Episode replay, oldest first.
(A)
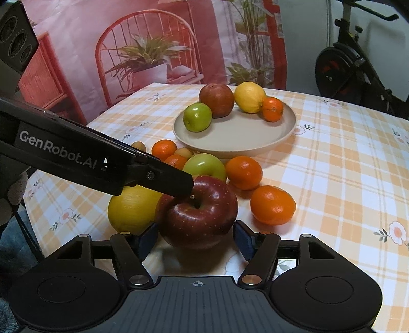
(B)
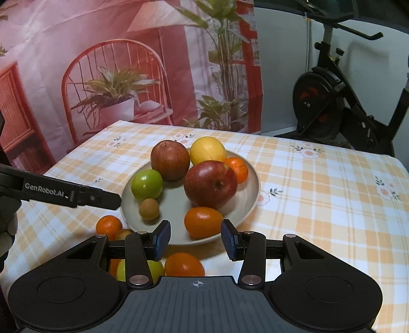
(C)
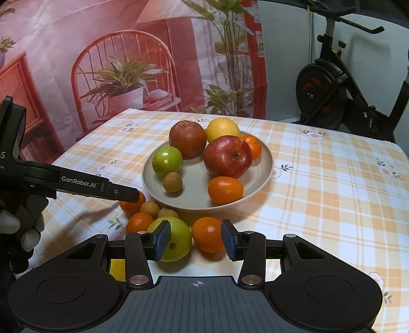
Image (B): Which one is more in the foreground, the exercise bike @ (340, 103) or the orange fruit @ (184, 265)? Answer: The orange fruit sits closer.
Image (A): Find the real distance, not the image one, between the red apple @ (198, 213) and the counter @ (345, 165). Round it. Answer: Best guess: 21 centimetres.
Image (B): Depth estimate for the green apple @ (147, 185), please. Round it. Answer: About 25 centimetres.
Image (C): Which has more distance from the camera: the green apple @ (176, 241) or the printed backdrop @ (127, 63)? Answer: The printed backdrop is more distant.
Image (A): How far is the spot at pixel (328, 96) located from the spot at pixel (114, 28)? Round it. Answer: 137 centimetres or so.
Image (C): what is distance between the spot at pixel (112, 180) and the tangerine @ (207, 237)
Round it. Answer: Best guess: 23 centimetres.
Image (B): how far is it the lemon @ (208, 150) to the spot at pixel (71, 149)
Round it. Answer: About 63 centimetres apart.
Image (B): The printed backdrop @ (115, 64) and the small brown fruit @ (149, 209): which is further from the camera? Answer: It's the printed backdrop.
